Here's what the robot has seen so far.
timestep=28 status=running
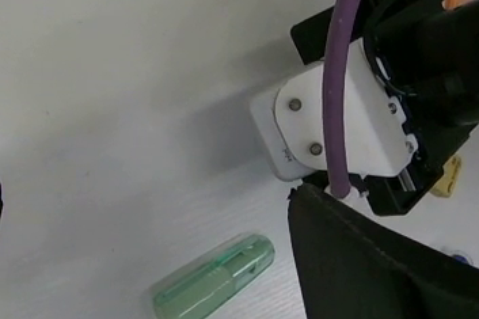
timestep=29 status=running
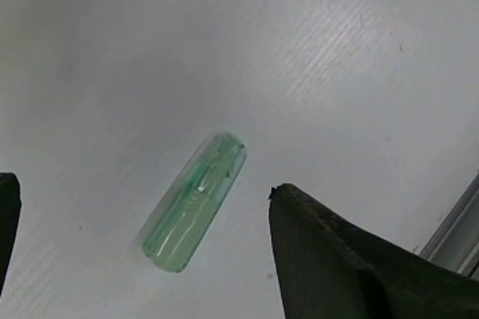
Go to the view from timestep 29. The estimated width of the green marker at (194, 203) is three centimetres.
